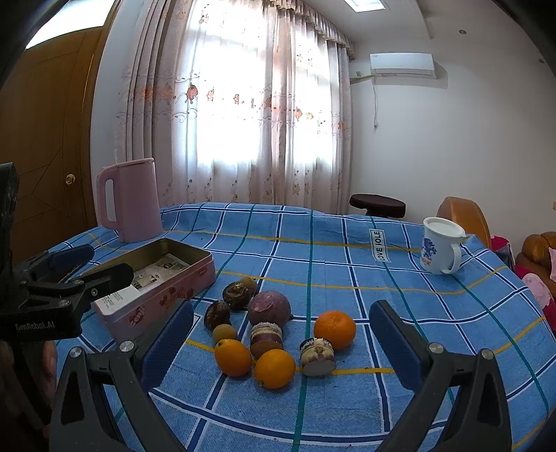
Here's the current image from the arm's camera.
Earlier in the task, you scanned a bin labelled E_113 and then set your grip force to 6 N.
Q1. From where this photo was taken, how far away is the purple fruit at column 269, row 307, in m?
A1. 0.217

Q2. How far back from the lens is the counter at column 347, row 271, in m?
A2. 0.368

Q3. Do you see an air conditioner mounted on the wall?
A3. Yes, high up.

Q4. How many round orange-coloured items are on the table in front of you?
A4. Three.

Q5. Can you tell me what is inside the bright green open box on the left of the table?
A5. The open box on the left is dull pink, not bright green, and I can't make out clearly what is in it.

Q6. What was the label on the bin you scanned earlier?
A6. The bin I scanned was labelled E_113.

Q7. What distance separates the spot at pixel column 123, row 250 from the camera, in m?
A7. 0.416

